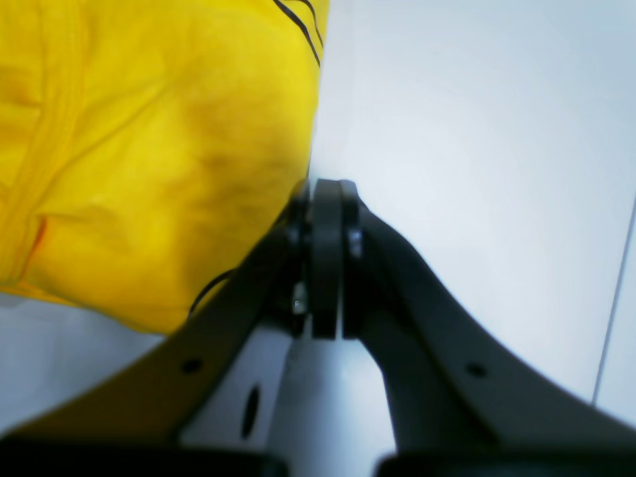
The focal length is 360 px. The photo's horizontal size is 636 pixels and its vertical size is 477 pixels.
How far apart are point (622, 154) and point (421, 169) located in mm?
99

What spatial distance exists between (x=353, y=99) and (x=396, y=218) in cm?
6.6

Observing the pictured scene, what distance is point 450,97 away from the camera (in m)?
0.184

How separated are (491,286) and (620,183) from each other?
0.082 metres

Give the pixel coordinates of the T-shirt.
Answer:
(106,152)

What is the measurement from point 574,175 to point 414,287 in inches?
5.98

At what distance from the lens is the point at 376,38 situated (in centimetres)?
19.1

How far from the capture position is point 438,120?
18.3 cm

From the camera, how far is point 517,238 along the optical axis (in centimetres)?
17.5

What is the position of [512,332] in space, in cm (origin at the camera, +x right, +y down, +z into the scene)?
(9.4, 4.5, 17.1)

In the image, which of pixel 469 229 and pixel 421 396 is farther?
pixel 469 229

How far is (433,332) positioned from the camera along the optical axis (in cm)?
6.4

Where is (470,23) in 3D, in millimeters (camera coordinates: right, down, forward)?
(81, -114, 189)

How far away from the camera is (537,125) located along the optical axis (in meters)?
0.179

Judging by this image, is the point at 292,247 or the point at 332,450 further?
the point at 332,450

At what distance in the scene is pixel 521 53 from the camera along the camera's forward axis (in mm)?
184

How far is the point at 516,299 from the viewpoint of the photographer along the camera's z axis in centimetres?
17.2
